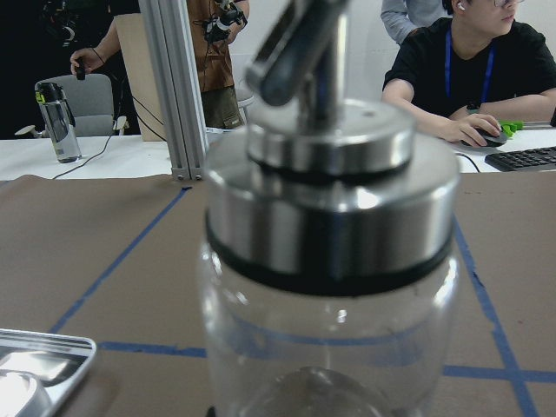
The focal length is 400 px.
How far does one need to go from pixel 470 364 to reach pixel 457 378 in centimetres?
1.9

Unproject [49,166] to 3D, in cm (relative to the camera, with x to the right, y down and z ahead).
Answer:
(-69.8, -12.4, 121.8)

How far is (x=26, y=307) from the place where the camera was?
1.358 feet

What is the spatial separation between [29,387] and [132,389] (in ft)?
0.230

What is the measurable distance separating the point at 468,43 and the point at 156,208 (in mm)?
1055

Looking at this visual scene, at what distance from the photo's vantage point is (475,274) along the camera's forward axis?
402 millimetres

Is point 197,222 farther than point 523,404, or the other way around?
point 197,222

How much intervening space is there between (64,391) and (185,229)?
27.8cm

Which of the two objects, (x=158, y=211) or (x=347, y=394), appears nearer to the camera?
(x=347, y=394)

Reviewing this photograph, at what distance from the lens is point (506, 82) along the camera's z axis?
3.959 feet

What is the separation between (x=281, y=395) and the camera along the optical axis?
229mm

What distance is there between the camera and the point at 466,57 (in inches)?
48.04

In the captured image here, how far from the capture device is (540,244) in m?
0.439

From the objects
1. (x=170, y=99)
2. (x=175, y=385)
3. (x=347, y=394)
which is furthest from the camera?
(x=170, y=99)

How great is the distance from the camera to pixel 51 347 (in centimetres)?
32.7

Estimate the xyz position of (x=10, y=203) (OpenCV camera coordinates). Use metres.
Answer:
(-0.458, -0.006, 0.684)

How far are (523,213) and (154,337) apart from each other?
45.6 centimetres

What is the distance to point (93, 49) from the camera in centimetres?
143.8

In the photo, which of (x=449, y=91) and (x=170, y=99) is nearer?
(x=170, y=99)

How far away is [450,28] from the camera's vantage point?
120.5 cm

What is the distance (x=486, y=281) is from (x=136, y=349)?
0.331 meters

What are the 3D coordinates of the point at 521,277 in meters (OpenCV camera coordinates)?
(0.237, 0.069, 0.392)

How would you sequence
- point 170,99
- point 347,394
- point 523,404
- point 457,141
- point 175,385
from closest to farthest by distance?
1. point 347,394
2. point 523,404
3. point 175,385
4. point 170,99
5. point 457,141
